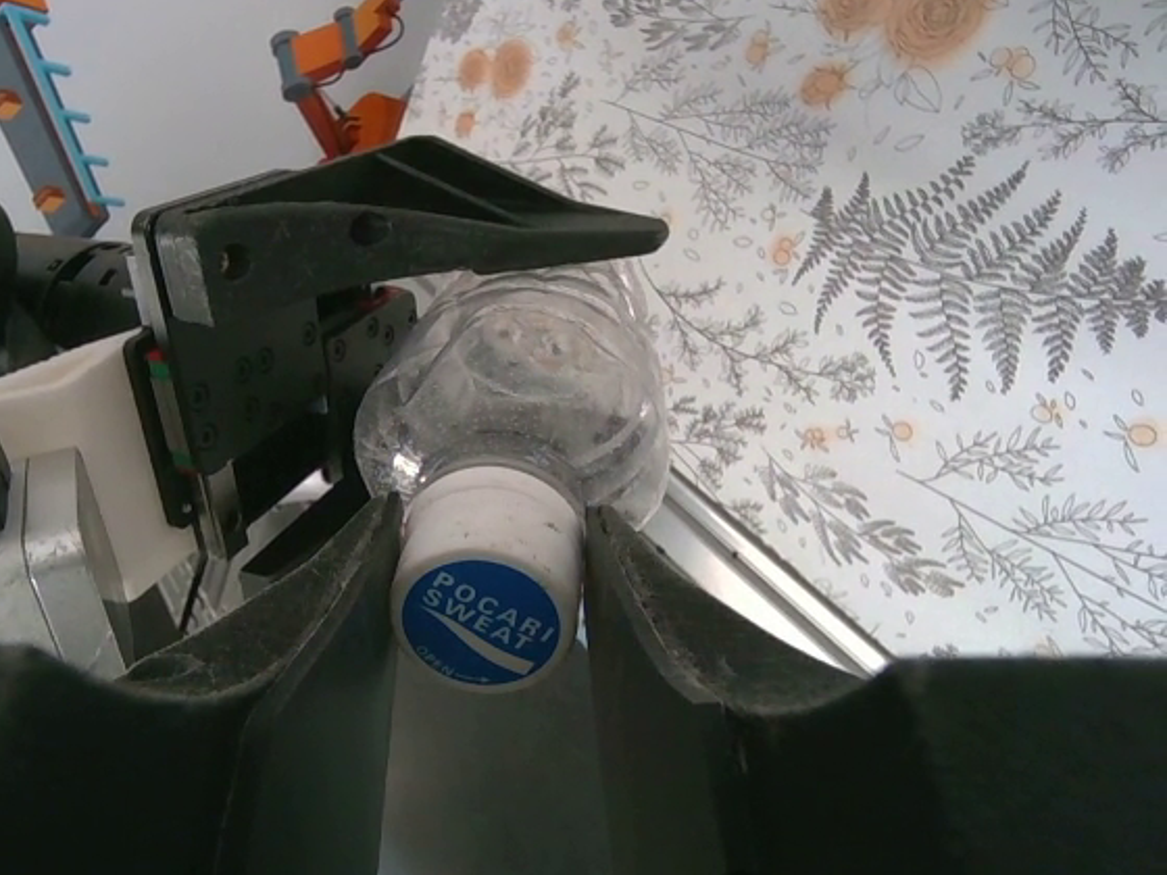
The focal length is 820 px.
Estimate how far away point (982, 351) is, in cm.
35.0
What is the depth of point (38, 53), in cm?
54.6
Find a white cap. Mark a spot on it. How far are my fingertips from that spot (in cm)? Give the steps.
Where the fingertips would meet: pixel (494, 517), depth: about 14.9 cm
White cap: pixel (488, 580), depth: about 12.0 cm
Ahead = object depth - fingertip depth = 12.0 - 14.9 = -2.9 cm
Right of the fingertips: about -0.1 cm
Down from the fingertips: about 0.6 cm
Distance = sqrt(ahead^2 + right^2 + down^2) = sqrt((-2.9)^2 + (-0.1)^2 + 0.6^2) = 3.0 cm
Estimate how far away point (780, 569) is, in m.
0.421
